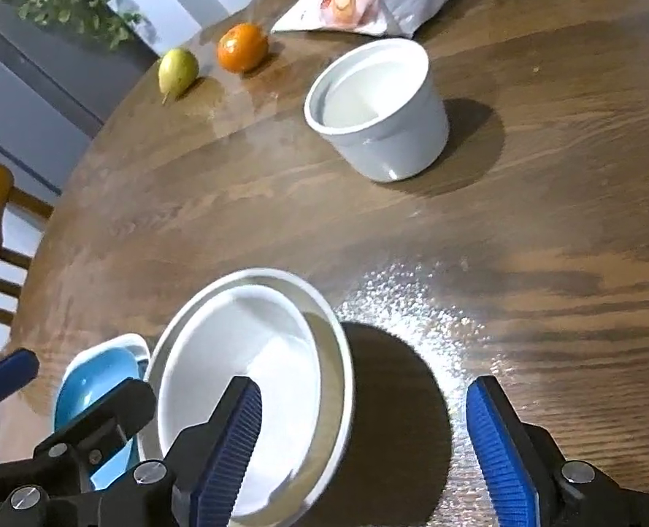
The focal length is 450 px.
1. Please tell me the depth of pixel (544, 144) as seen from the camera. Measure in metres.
0.246
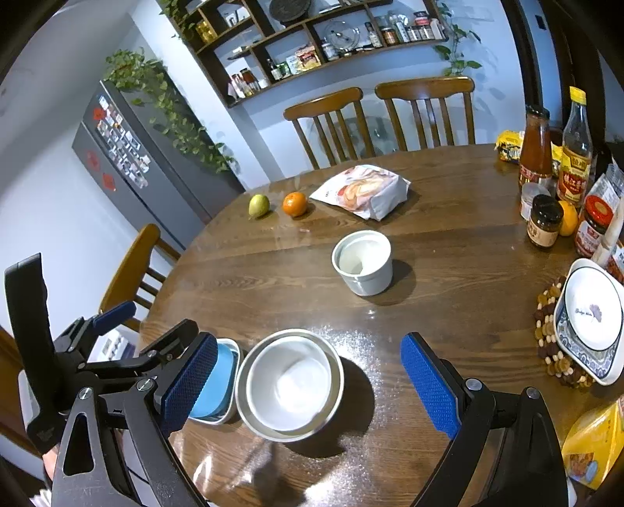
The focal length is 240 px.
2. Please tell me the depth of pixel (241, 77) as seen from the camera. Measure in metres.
1.064
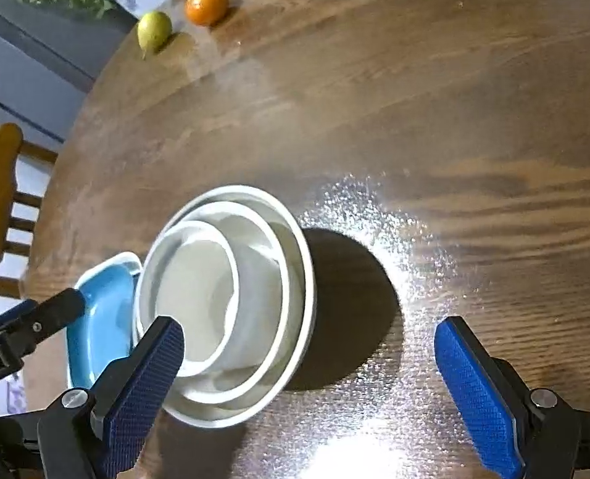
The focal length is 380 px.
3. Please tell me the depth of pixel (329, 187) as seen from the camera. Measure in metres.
0.260
